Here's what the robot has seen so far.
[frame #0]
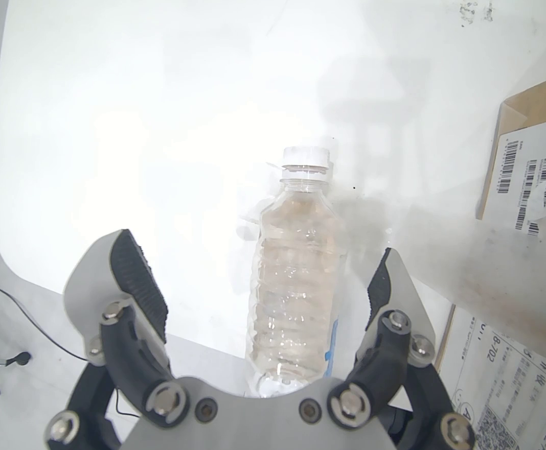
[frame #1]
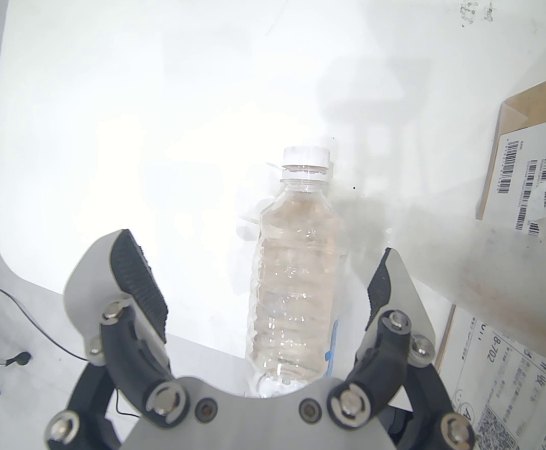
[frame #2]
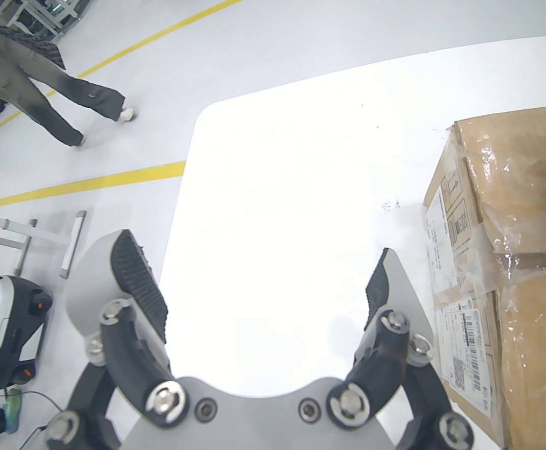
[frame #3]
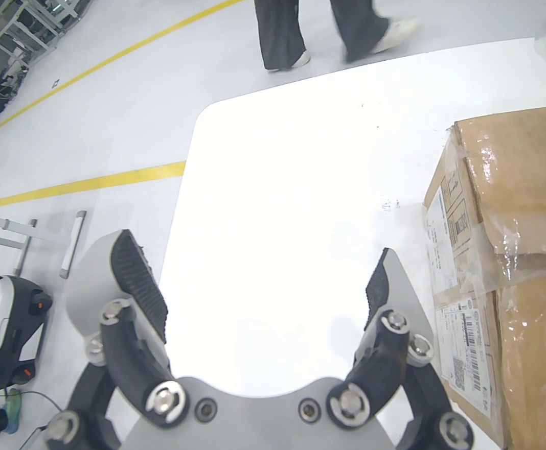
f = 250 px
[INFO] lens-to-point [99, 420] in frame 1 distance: 6.3cm.
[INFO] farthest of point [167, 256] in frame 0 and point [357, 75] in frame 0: Point [167, 256] in frame 0.
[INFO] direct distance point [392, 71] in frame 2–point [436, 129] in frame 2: 14.1cm.
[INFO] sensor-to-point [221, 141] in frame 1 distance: 19.8cm.
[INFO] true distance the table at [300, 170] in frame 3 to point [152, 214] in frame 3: 122.0cm.
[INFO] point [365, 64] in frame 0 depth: 17.8cm.
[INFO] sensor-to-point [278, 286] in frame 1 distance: 15.4cm.
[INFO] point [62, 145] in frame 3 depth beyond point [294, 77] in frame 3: 74.7cm.
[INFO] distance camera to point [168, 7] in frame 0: 18.7cm.
